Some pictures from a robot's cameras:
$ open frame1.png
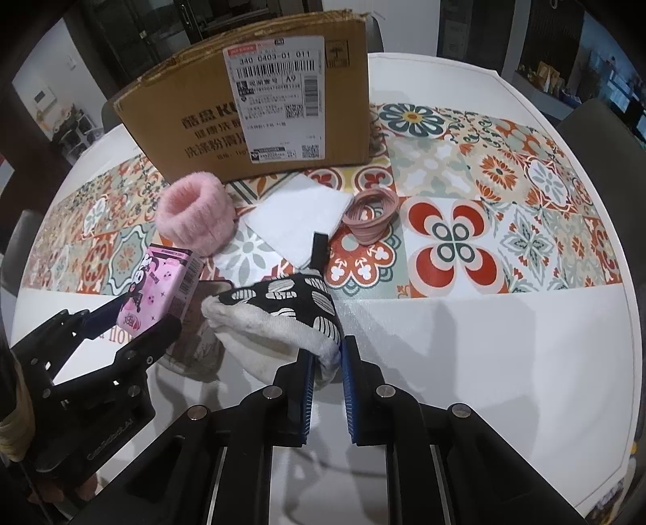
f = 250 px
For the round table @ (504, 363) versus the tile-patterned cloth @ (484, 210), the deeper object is the tile-patterned cloth.
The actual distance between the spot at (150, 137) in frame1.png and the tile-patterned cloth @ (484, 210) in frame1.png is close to 333 mm.
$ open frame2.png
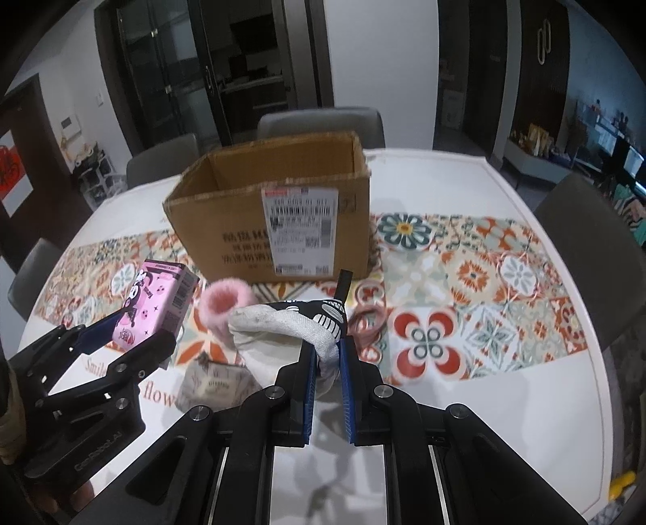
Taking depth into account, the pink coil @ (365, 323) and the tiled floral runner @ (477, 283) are 173 mm apart.
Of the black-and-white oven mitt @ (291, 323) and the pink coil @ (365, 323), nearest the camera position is the black-and-white oven mitt.
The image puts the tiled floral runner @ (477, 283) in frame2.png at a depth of 305 mm.
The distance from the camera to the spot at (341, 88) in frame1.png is 151 mm.
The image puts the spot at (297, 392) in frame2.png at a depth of 78 mm.
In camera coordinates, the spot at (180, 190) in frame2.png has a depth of 264 mm.
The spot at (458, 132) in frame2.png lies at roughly 2629 mm from the camera.
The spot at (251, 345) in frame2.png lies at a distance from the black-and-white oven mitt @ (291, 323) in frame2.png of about 36 mm.
